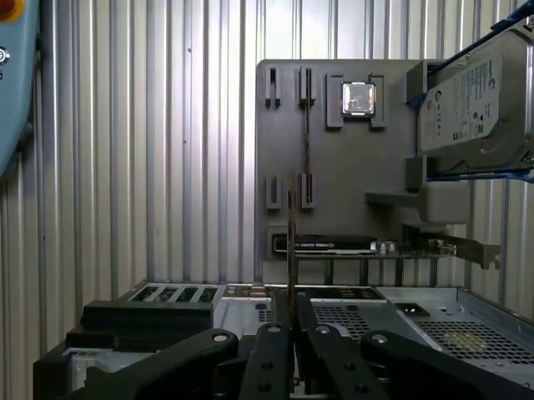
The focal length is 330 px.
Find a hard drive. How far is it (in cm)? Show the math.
Pixel: (476, 112)
Edges: (475, 47), (475, 172)
Size in the image = 172 - 47 = 125 px
Real size ≈ 9.9 cm
Distance from the camera = focal length · real size / size in the image = 330 · 9.9 / 125 = 26.1 cm
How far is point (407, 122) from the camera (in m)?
0.35
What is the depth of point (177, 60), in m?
0.35
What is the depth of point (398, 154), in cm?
35.4
